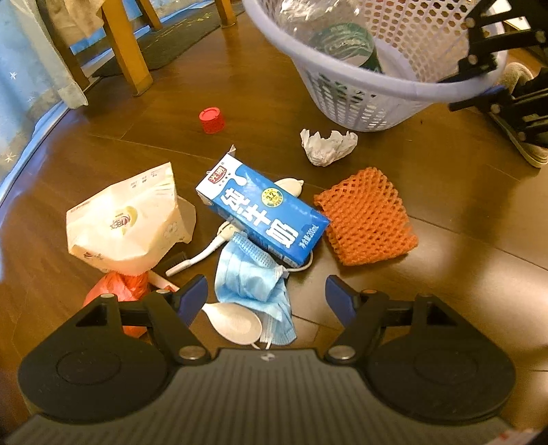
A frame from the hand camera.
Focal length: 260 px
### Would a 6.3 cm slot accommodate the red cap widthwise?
yes

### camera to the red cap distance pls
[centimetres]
around 33.2 cm

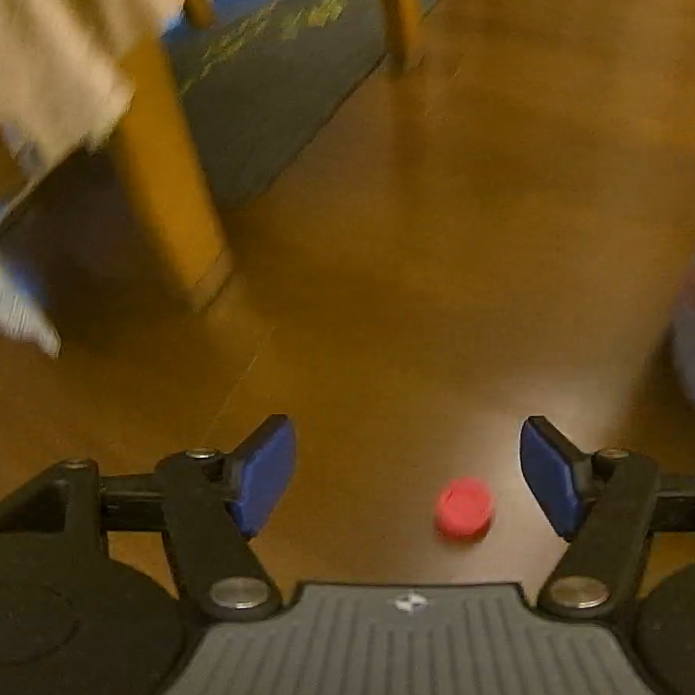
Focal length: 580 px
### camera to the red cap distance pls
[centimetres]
around 30.9 cm

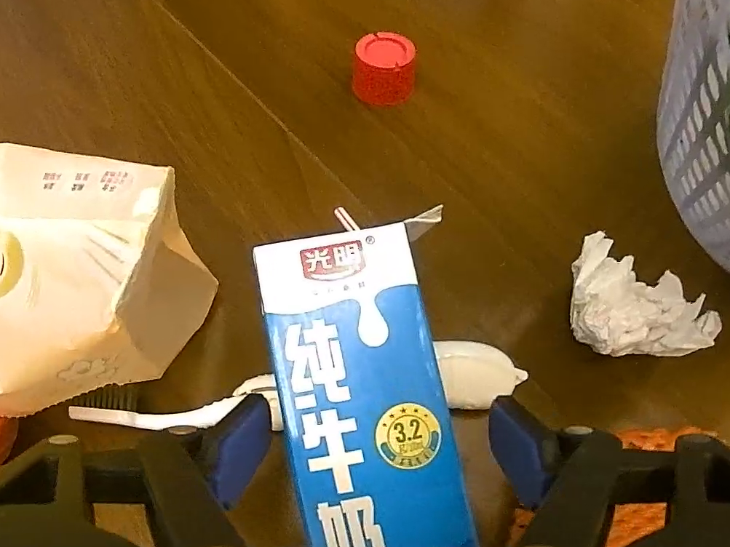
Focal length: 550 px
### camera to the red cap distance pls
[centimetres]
around 26.1 cm

